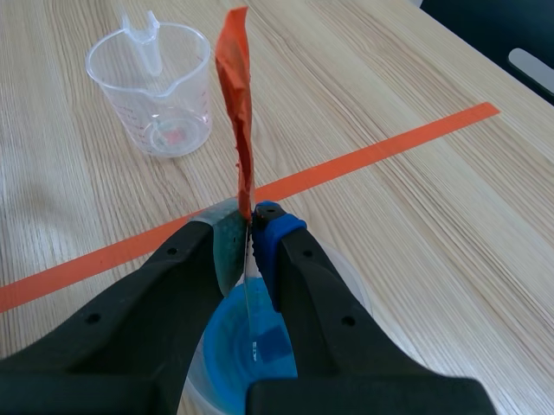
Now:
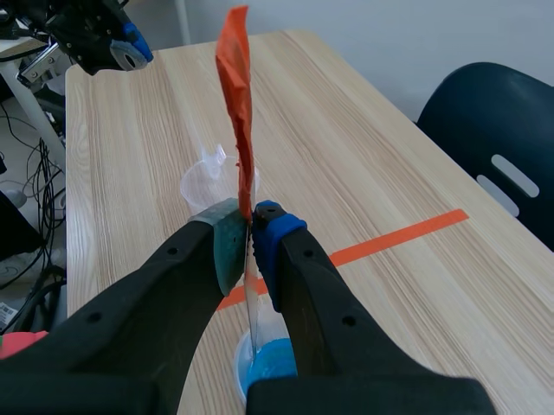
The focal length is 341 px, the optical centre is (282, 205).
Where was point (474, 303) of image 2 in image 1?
[520, 217]
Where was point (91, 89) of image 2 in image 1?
out of view
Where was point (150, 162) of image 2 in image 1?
[63, 60]
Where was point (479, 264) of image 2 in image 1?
[521, 167]
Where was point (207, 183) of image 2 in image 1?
[134, 65]
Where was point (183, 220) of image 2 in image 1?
[111, 130]
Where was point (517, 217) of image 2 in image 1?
hidden
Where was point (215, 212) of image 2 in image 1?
on the gripper
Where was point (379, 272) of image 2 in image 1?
[389, 184]
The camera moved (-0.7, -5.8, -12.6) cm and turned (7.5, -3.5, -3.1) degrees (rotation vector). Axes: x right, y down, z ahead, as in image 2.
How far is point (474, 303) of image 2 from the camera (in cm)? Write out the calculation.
Match in image 1: (520, 217)
Lens distortion: small
Corrected for the turn = (520, 217) rotated by (-7.5, 3.5, 3.1) degrees = (554, 278)
Disparity in x = 554 − 474 = 80 px
Pixels from centre = 554 − 282 = 272 px
Depth = (focal length × move right − pixels from centre × move ahead) ÷ disparity = (341 × (-0.7) − 272 × (-12.6)) ÷ 80 = (-238.7 − (-3427.2)) ÷ 80 = 3188.5 ÷ 80 = 39.9 cm
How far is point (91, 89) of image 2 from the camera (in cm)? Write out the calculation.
Match in image 1: out of view, so can't triangulate
Depth ≈ 68.9 cm
